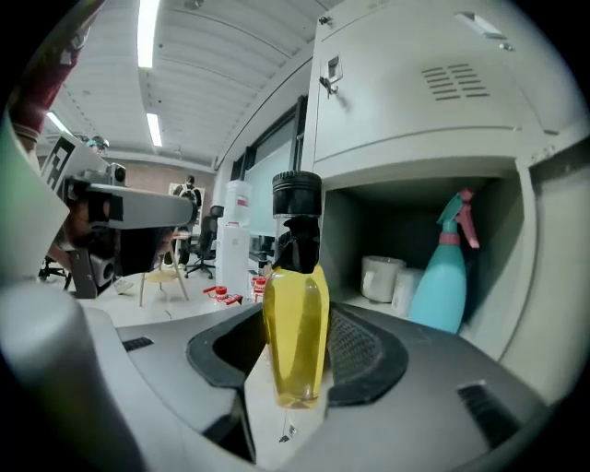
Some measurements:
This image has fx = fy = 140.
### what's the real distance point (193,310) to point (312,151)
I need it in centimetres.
Roughly 164.1 centimetres

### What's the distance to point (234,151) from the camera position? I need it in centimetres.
Roughly 284.2 centimetres

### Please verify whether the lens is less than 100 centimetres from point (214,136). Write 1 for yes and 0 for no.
0

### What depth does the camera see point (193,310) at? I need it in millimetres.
Roughly 1102 millimetres

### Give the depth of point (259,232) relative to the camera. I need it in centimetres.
Roughly 201.8 centimetres

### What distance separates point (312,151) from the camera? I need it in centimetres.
Roughly 20.7 centimetres

